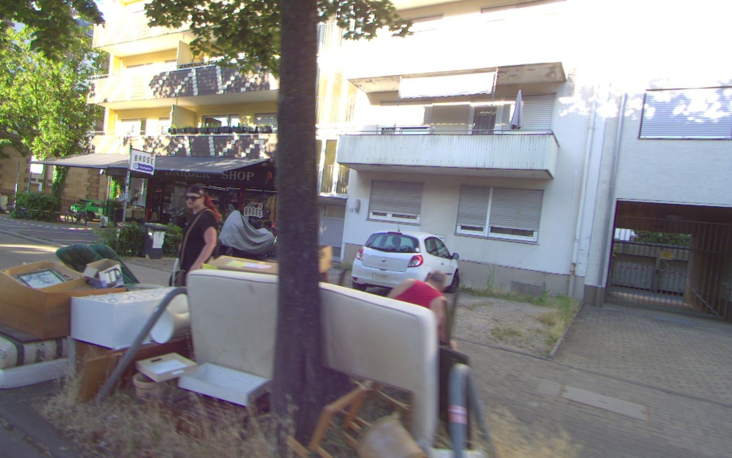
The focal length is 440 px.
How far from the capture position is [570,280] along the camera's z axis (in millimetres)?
12385

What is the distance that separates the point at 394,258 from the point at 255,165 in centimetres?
916

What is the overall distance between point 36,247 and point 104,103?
1243 centimetres

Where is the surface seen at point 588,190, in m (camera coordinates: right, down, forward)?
(6.16, -1.03, 12.36)

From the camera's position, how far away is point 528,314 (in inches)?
373

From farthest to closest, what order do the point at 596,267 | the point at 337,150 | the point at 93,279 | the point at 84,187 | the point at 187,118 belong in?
the point at 84,187 → the point at 187,118 → the point at 337,150 → the point at 596,267 → the point at 93,279

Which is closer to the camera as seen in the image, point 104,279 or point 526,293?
point 104,279

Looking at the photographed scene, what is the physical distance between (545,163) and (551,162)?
0.39 metres

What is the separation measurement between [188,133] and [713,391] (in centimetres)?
1842

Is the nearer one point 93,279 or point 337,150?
point 93,279

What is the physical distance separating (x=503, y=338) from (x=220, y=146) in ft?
45.7

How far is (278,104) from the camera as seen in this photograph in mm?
2958

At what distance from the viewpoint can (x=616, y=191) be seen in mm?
12075

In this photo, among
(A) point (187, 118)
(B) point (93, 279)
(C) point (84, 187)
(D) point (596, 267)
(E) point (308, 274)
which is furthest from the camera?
(C) point (84, 187)

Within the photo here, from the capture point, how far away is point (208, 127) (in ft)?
68.3

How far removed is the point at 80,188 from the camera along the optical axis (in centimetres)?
3339

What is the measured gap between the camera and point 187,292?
188 inches

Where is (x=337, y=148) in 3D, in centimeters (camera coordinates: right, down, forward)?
(-96, -257, 1474)

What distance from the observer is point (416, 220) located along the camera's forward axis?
1489 centimetres

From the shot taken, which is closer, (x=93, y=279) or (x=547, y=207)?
(x=93, y=279)

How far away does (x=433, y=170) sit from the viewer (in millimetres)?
13751

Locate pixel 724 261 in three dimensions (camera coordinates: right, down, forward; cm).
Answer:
(1134, 98, 1415)

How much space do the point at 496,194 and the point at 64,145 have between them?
65.8ft
